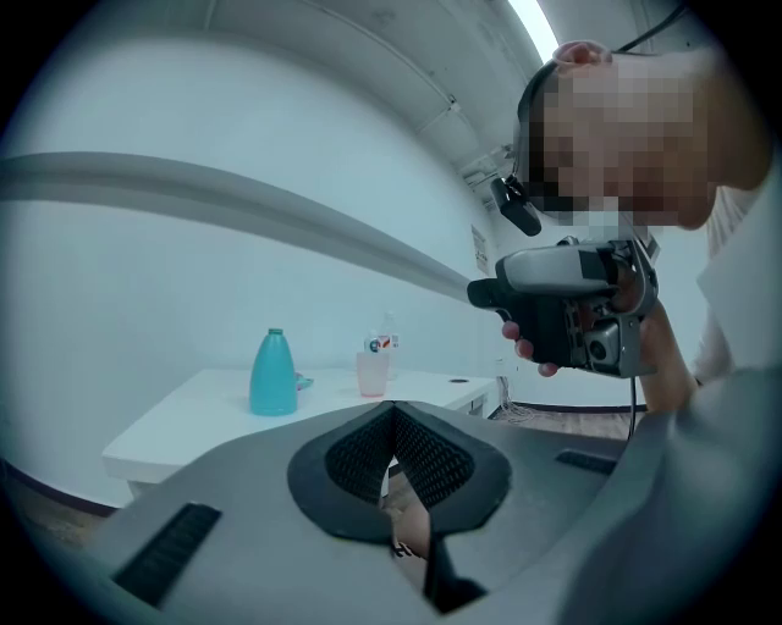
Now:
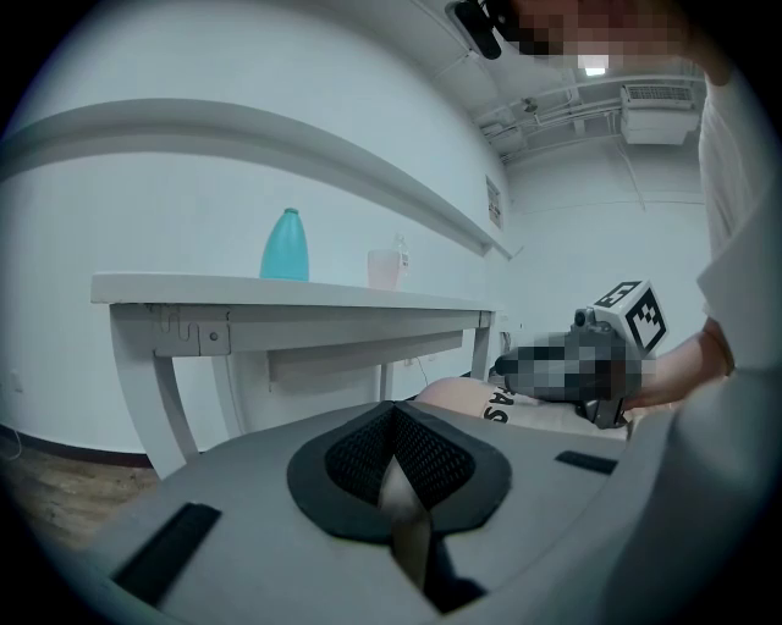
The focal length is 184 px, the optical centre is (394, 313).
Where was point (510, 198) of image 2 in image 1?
[495, 242]
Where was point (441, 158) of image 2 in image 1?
[428, 216]
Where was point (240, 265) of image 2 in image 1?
[231, 339]
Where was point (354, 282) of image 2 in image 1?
[346, 351]
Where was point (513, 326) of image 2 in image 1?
[510, 370]
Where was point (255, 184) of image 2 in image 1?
[246, 255]
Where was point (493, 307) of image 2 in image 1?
[483, 388]
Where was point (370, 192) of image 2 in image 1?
[361, 257]
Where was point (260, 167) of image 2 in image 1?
[251, 237]
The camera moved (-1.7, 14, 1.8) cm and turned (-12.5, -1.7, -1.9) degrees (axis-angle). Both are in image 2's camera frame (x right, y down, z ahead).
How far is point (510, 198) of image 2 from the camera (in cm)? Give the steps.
Match in image 1: (495, 242)
Lens distortion: too large to triangulate
Depth by eye ≈ 224.4 cm
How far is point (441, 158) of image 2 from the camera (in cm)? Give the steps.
Match in image 1: (428, 216)
Lens distortion: too large to triangulate
Depth by eye ≈ 114.1 cm
